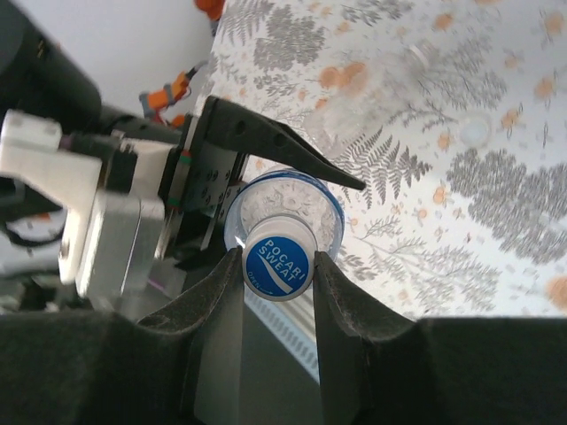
The distance between the lens and the spot at pixel (x=316, y=95) is fifty centimetres.
Checking the flower-patterned tablecloth at (x=496, y=204) against the bottle cap at (x=278, y=257), the farther from the camera turns out to be the flower-patterned tablecloth.
The camera is separated from the small white round cap at (x=476, y=131) by thirty-five centimetres.
